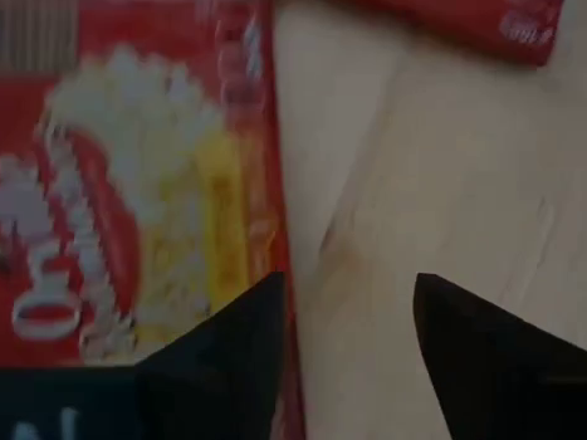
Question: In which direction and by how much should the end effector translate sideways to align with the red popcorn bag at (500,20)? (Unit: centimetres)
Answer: right: 6.2

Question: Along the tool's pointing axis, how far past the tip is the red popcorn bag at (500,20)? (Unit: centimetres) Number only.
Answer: 8.1

